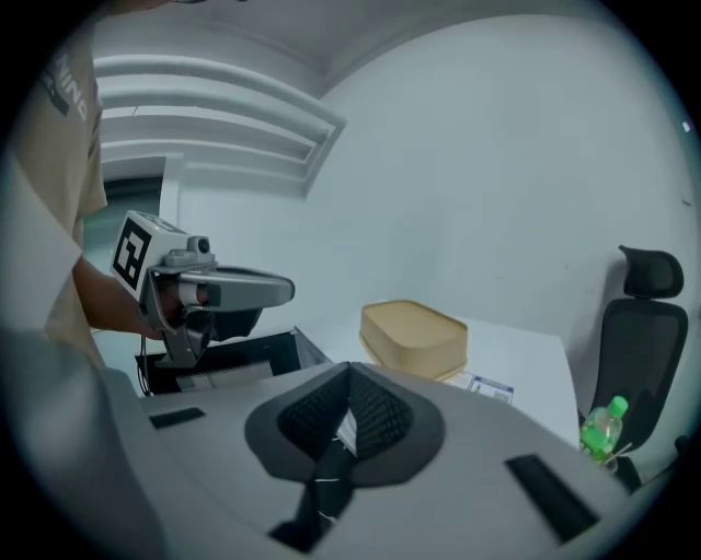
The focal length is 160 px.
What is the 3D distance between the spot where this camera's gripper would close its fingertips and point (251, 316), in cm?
12.6

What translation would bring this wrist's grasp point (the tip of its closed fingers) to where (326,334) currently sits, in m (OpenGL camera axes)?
(-0.035, -0.047, -0.178)

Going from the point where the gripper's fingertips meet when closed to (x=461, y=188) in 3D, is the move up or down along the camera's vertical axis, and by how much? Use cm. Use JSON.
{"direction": "up", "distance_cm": 42.6}

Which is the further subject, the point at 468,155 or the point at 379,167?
the point at 379,167

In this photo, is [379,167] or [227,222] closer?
[379,167]

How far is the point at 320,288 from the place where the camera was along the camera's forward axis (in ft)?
4.43

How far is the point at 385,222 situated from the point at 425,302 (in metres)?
0.46

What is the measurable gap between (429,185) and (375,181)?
0.32 metres

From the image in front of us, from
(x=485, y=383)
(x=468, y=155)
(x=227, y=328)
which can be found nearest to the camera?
(x=485, y=383)

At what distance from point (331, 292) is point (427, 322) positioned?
1.08 metres

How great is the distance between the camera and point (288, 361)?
12.47 inches

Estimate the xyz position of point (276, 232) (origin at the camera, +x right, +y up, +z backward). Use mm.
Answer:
(-568, 357, -1183)

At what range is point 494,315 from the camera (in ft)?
1.75

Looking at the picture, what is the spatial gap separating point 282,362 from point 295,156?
5.185 feet

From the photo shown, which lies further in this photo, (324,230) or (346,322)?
(324,230)

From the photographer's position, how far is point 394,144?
28.11 inches

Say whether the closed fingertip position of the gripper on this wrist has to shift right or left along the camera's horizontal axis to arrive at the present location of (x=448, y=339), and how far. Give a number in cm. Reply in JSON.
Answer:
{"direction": "right", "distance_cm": 11.1}

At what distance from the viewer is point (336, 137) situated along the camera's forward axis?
98.5cm

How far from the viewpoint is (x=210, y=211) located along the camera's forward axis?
0.84 m

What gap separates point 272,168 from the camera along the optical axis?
109.8 centimetres

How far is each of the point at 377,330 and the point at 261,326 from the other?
119.6 centimetres

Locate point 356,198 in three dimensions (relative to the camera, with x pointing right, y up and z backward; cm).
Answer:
(3.8, 49.3, -95.2)

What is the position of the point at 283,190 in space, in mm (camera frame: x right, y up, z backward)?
(-544, 713, -1190)

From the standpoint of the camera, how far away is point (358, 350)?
22.7 centimetres

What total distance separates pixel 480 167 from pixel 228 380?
1038mm

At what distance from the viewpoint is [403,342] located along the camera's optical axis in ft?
0.52

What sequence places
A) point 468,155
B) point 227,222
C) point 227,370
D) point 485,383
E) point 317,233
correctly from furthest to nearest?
point 317,233 → point 227,222 → point 468,155 → point 227,370 → point 485,383
